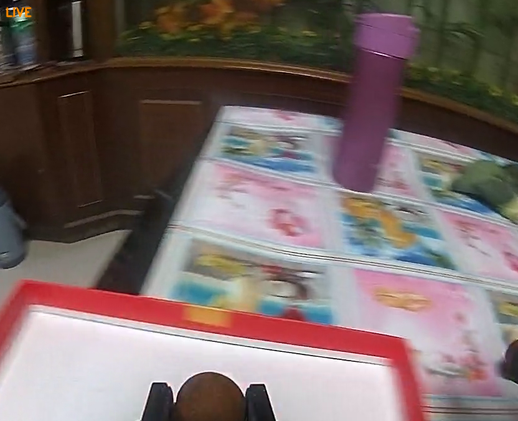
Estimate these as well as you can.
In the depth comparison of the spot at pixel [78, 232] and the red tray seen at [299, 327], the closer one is the red tray seen at [299, 327].
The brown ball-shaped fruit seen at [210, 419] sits 4.0 inches from the camera.
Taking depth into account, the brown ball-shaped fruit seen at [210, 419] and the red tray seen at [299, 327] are 5.3 inches apart.
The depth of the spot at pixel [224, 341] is 9.2 inches.
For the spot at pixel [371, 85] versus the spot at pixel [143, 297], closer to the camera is the spot at pixel [143, 297].
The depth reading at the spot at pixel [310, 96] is 49.9 inches.
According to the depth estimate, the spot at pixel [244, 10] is 47.0 inches from the camera.
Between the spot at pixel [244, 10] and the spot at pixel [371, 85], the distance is 38.4 inches.
